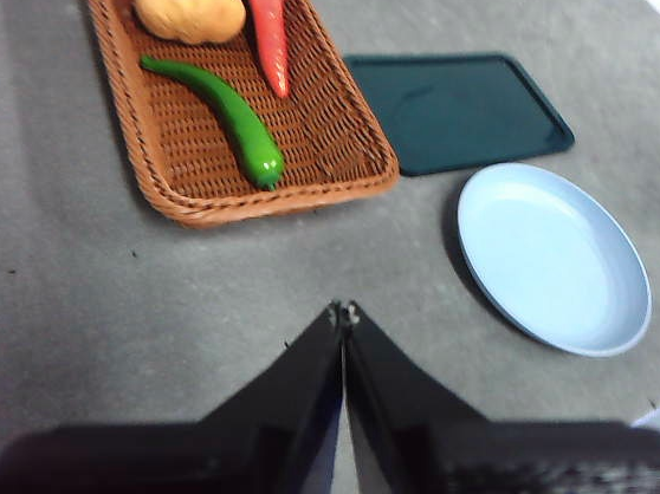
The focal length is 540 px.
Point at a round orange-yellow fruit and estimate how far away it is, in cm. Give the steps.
Position in the image: (189, 4)
Endpoints: (134, 4), (243, 4)
Apparent size = 243 - 134 = 109 px
Physical size ≈ 9.0 cm
Distance from the camera = focal length * physical size / apparent size = 540 * 9.0 / 109 = 44.6 cm
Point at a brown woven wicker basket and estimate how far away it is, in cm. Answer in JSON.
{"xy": [116, 70], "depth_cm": 37.9}
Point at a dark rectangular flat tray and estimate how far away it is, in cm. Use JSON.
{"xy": [458, 110], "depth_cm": 59.7}
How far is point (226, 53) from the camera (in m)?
0.50
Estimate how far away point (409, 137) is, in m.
0.54
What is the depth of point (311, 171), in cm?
46.0
